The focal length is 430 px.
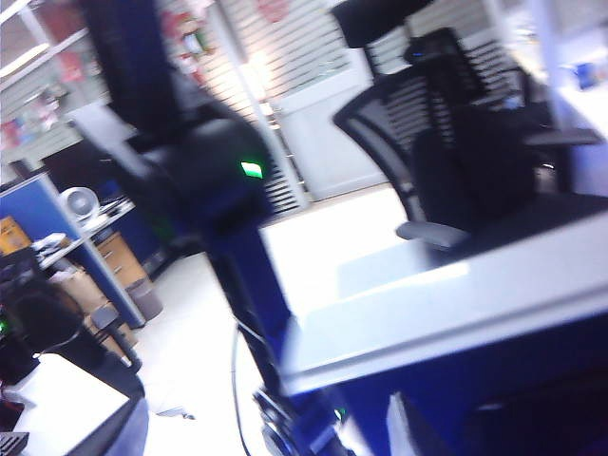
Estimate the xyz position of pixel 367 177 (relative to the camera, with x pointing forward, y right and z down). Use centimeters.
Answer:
(331.7, 44.3, -38.0)

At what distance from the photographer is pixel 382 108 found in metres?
1.331

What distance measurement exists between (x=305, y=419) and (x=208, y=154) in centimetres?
23.3

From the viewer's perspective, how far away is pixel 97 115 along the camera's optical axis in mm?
311

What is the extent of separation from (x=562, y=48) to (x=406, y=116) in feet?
1.478

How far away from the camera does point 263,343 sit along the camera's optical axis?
320mm

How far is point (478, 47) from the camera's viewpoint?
2.566 metres

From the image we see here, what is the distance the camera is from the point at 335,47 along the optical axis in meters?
2.912

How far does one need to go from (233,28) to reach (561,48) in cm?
240.3

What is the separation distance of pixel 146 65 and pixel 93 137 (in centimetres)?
7.3

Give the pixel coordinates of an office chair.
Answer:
[455,142]

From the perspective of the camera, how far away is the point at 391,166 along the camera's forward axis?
4.498 feet

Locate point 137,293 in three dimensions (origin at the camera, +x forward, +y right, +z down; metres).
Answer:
(2.927, -1.163, 0.449)

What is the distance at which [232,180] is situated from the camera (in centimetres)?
26.5

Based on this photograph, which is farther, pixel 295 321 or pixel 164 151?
pixel 295 321

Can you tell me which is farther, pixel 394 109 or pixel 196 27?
pixel 196 27

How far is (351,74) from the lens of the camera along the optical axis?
296.8 cm

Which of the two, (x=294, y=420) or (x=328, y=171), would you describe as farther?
(x=328, y=171)
